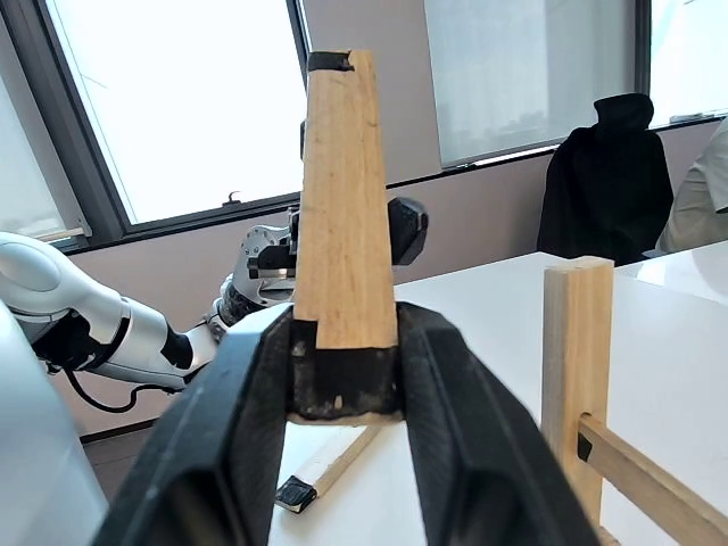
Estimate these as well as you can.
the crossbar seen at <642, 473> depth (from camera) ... 17.3 centimeters.
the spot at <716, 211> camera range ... 86.1 centimeters.
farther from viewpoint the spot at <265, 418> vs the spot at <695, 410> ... The spot at <695, 410>.
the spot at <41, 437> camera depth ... 21.5 centimeters.
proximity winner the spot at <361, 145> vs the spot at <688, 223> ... The spot at <361, 145>.
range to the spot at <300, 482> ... 35.9 centimeters.
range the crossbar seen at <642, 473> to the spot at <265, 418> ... 20.2 centimeters.
